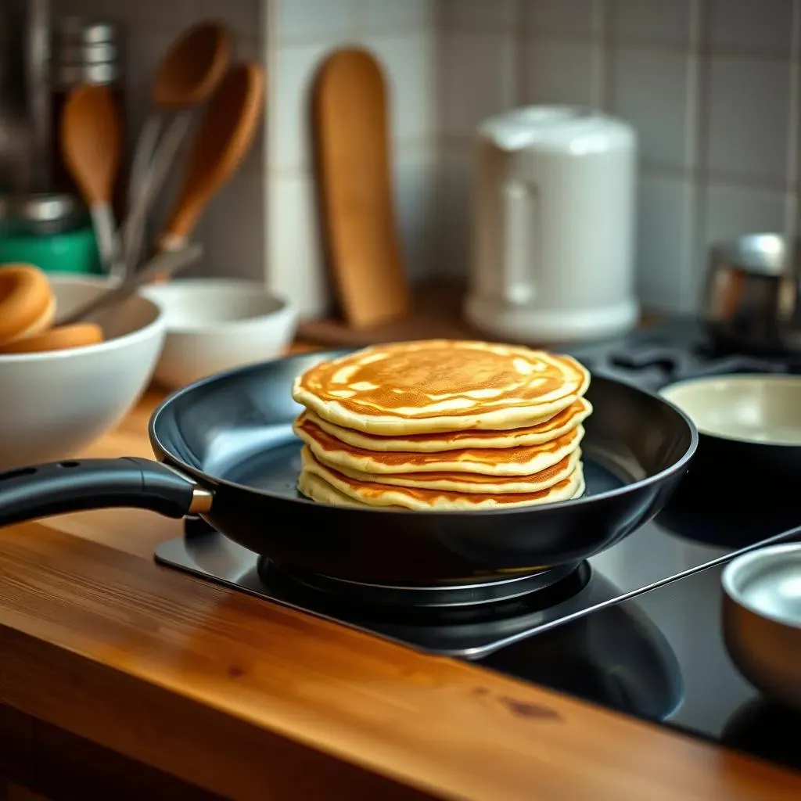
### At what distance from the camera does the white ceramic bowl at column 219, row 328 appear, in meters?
It's 1.46 meters away.

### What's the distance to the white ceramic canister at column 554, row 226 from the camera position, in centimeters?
154 centimeters or so.

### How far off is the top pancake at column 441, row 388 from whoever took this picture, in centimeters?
I'd say 115 centimeters.

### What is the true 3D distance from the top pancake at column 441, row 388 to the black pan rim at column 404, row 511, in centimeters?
Roughly 11 centimeters.

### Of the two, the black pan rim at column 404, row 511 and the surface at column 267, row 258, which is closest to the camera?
It looks like the black pan rim at column 404, row 511 is nearer.

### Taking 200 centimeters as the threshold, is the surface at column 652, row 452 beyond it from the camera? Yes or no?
no

